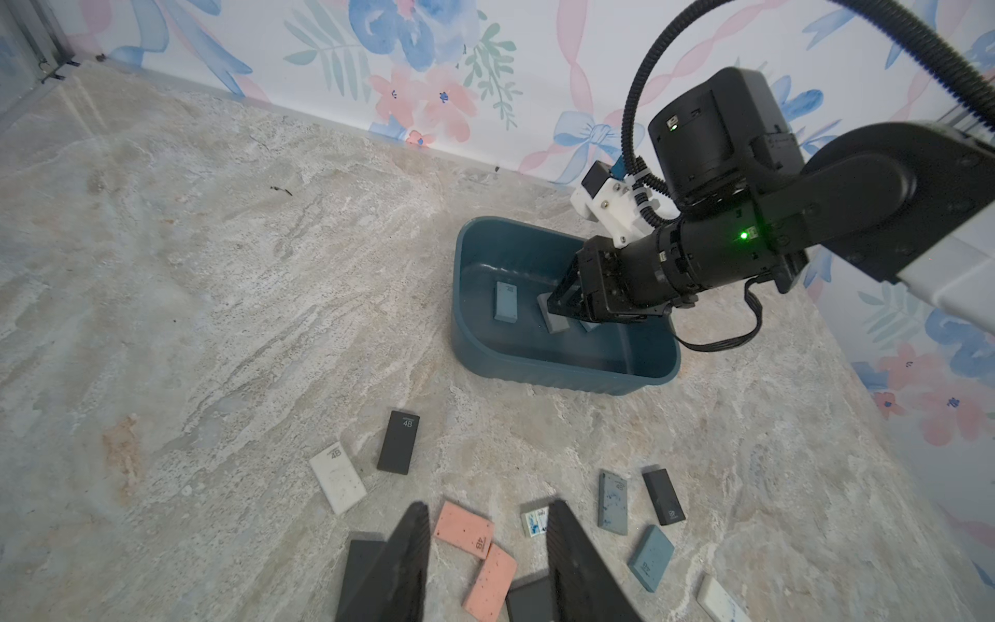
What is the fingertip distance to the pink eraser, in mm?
204 mm

